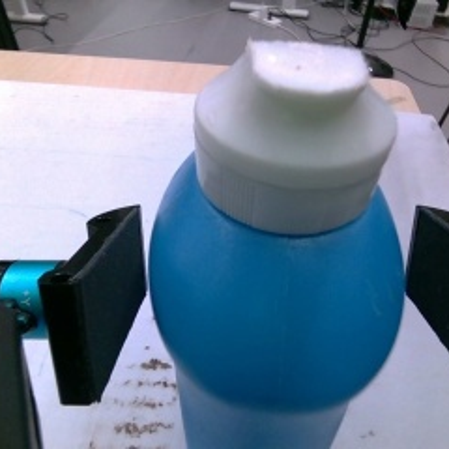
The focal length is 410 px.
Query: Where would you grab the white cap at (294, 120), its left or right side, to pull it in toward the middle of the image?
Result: left
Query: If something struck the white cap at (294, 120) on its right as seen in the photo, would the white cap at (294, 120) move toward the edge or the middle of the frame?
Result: the middle
